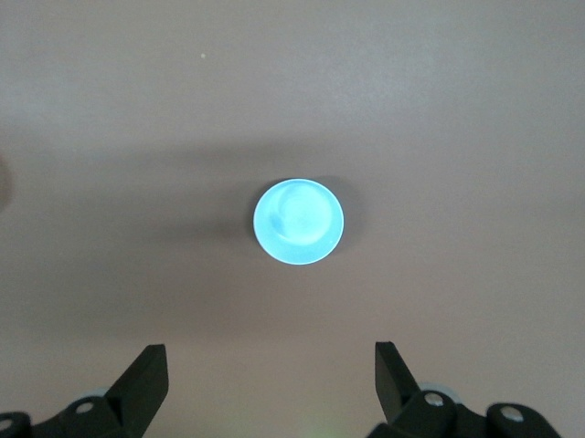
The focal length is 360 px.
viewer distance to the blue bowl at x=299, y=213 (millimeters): 506
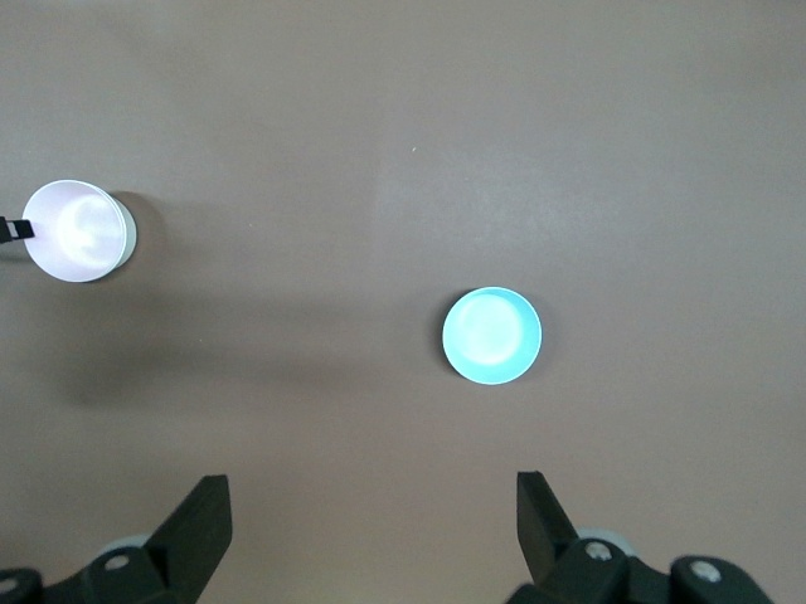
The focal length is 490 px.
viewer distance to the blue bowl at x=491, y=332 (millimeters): 625
